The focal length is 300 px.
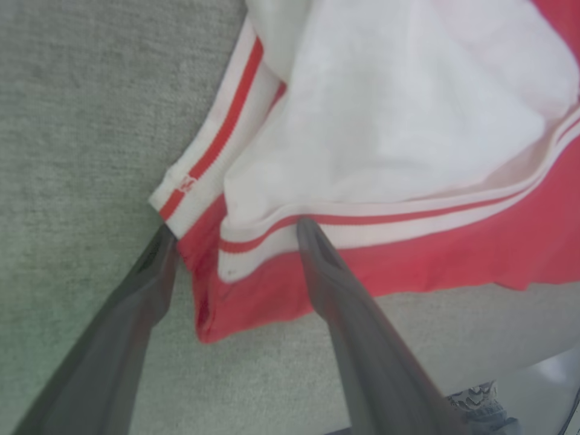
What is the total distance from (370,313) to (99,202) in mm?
77

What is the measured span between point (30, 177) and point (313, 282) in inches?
3.22

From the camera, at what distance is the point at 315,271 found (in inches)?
3.33

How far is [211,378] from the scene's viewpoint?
11.4cm

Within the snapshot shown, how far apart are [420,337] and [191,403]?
11.9 centimetres

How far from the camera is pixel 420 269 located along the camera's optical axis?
145 millimetres

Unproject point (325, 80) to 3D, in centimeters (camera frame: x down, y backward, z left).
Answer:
(-4.2, -9.1, -1.1)

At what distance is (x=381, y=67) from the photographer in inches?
3.63

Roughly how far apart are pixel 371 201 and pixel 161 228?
0.076 meters

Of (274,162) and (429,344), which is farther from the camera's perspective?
(429,344)

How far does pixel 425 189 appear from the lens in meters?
0.123

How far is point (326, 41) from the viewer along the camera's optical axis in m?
0.085

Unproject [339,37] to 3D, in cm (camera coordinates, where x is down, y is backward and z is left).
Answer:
(-5.2, -8.6, -1.4)

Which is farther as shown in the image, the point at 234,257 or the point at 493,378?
the point at 493,378

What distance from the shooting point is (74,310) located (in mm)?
83

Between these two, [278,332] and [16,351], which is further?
[278,332]

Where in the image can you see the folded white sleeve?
[400, 109]

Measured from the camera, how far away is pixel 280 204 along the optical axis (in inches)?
3.92
